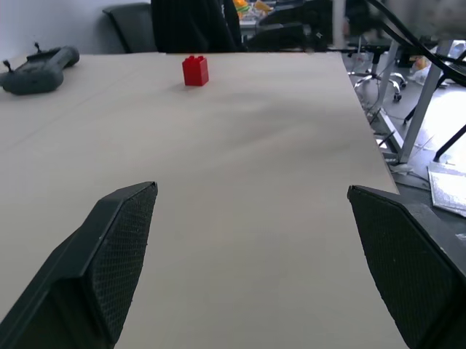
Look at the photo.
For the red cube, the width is 40 millimetres.
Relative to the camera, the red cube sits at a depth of 479 millimetres.
